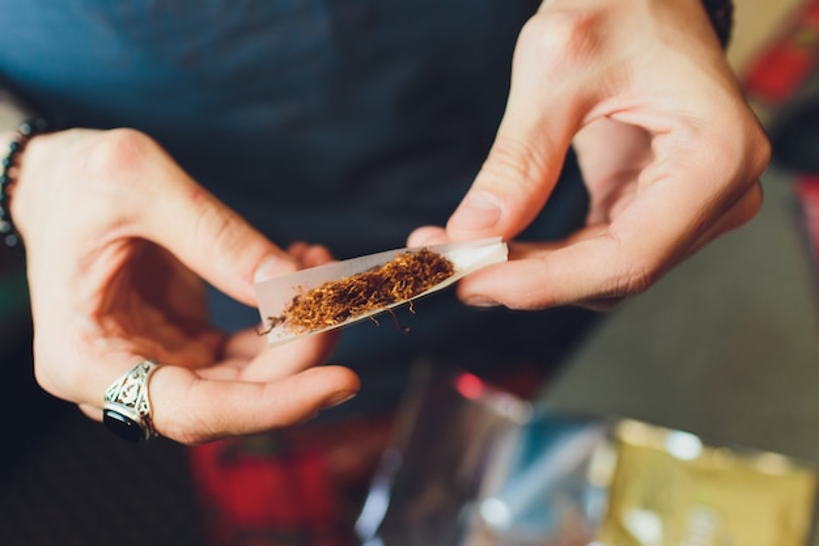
Judging by depth only, is pixel [683, 172] nearer to the viewer than pixel [26, 136]?
Yep

At what distance from the camera does pixel [534, 92] appear?
Approx. 9.4 inches

The silver ring at pixel [130, 405]: less than 4 inches from camera?
Nope

How far away from the viewer does the shredded tobacco at pixel [364, 291] sit?
Approx. 9.4 inches

